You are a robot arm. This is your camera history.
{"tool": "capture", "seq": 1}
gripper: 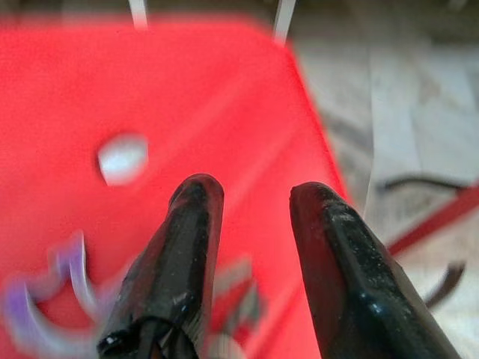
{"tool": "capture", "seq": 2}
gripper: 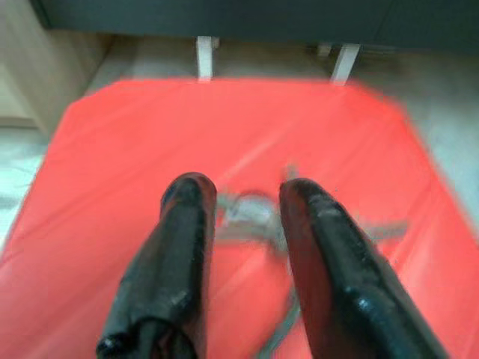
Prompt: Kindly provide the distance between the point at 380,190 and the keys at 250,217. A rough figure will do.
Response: 3 in

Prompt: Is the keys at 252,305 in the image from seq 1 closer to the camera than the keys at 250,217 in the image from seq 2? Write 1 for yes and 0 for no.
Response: 1

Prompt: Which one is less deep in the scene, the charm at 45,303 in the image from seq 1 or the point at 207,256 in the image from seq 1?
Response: the point at 207,256 in the image from seq 1

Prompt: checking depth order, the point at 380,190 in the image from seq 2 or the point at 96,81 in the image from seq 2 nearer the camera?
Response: the point at 380,190 in the image from seq 2

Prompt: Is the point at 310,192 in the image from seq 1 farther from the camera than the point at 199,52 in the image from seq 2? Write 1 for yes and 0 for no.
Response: 0

